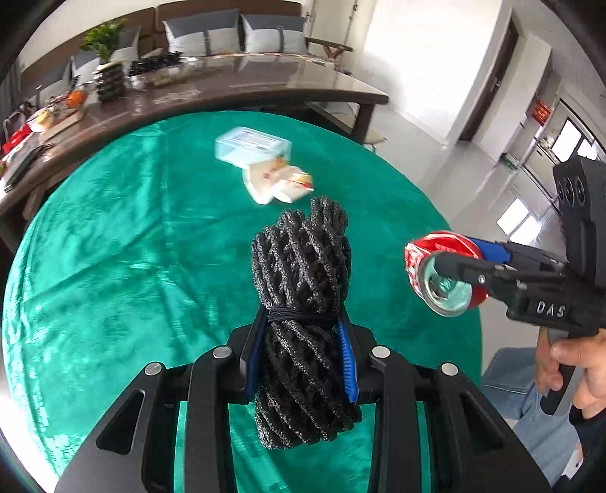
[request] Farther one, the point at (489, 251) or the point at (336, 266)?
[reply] Looks like the point at (489, 251).
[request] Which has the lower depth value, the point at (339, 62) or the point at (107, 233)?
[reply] It looks like the point at (107, 233) is nearer.
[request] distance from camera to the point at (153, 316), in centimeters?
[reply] Depth: 16.2 cm.
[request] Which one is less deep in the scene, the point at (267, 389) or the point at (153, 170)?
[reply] It looks like the point at (267, 389) is nearer.
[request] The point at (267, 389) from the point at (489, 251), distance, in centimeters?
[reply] Somewhere around 20.8 cm.
